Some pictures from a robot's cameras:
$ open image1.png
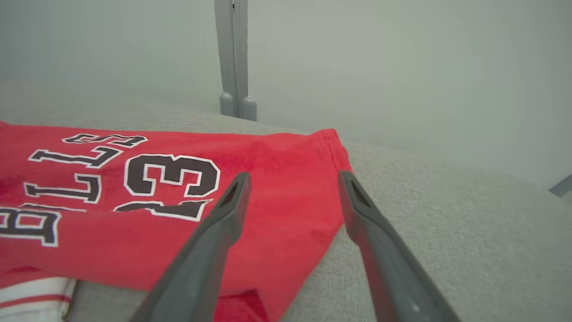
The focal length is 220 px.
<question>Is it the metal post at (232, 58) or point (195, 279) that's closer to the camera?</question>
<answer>point (195, 279)</answer>
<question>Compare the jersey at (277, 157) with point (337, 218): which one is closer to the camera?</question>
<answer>point (337, 218)</answer>
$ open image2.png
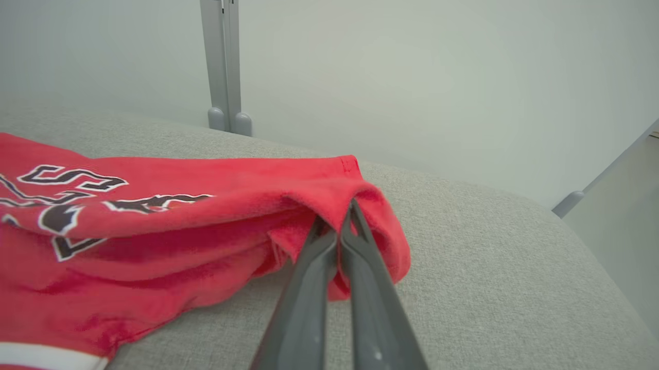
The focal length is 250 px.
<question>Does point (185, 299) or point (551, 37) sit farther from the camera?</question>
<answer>point (551, 37)</answer>
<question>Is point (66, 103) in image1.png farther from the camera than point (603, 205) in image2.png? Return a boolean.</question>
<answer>false</answer>
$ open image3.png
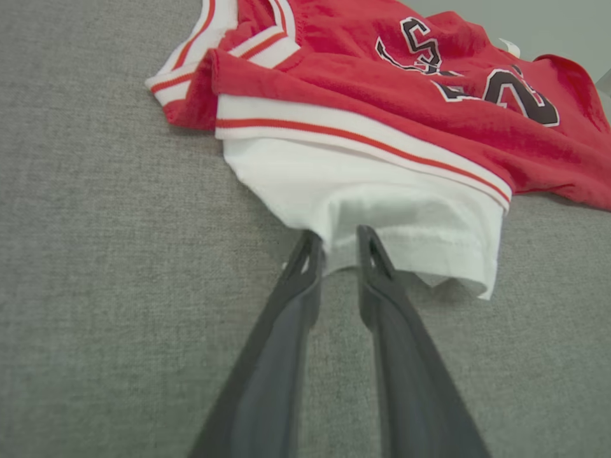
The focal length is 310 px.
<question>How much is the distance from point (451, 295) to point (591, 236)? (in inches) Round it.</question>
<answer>roughly 6 in</answer>
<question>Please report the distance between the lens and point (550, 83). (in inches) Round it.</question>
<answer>roughly 11 in</answer>
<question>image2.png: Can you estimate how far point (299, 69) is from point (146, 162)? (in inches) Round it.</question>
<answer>roughly 16 in</answer>
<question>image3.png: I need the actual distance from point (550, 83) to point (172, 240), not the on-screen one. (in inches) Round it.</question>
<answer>roughly 15 in</answer>
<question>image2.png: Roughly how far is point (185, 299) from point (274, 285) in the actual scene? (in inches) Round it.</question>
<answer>roughly 2 in</answer>
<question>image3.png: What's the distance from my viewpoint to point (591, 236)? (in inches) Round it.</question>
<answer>roughly 8 in</answer>
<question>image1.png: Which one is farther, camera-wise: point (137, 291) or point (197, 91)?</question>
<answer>point (197, 91)</answer>
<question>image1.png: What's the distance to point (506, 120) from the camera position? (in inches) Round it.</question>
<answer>roughly 20 in</answer>
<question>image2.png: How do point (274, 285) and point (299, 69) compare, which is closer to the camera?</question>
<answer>point (274, 285)</answer>
